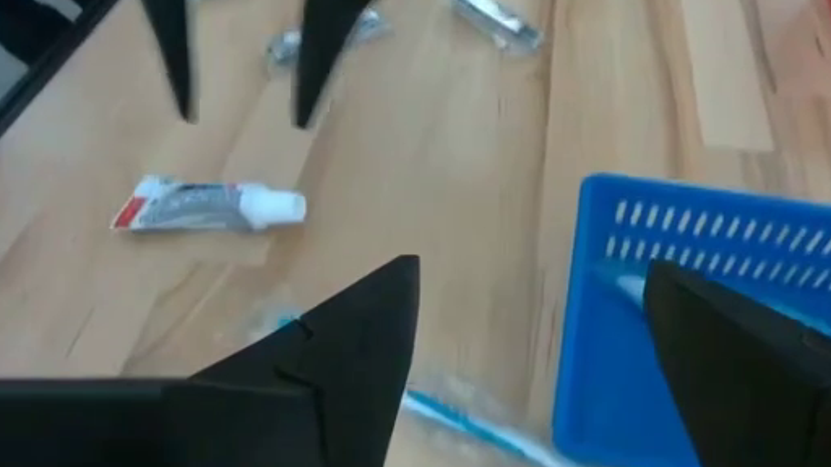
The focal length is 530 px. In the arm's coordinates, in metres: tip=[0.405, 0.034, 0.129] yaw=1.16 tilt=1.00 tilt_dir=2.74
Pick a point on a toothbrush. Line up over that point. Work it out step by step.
Toothbrush: at (507, 440)
Where the gripper would land: (524, 429)
Offset right in the picture: about -0.007 m
Offset up in the picture: about -0.004 m
Picture right, in the arm's axes = (cos(yaw), sin(yaw)) = (cos(1.16), sin(1.16)) = (0.399, 0.917)
Picture up, in the arm's axes = (-sin(yaw), cos(yaw)) = (-0.917, 0.399)
Move = offset right * picture right + offset up * picture up = -0.007 * (0.399, 0.917) + (-0.004) * (-0.917, 0.399) = (0.001, -0.008) m
Target = tip + move = (0.405, 0.034) + (0.001, -0.008) = (0.406, 0.026) m
Distance to move = sqrt(0.001^2 + (-0.008)^2) = 0.008 m
Lined up already (within 0.02 m)? 0.008 < 0.02, so yes
